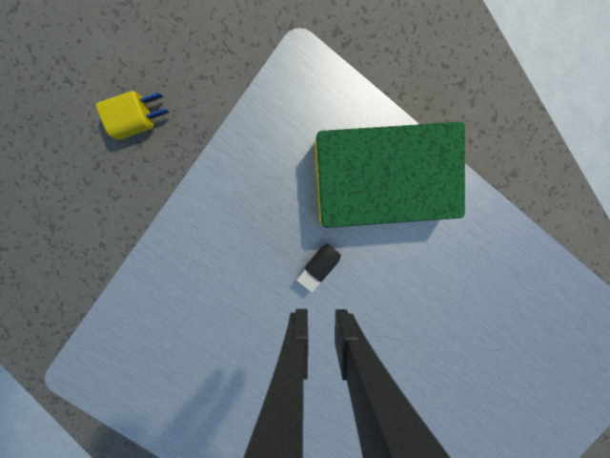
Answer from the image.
> How far do you reckon the surface at <189, 148> is from the sponge near <391, 174>? Roughly is fine.
It's about 17 cm.
> Is it the surface at <517, 294> or the sponge near <391, 174> that's farther from the camera?
The more distant is the surface at <517, 294>.
> At what distance from the camera does the plug near <319, 267> appear? Roughly is fine.
The depth is 22 cm.
> Camera distance of the surface at <46, 1>? Roughly is fine.
Roughly 20 cm from the viewpoint.
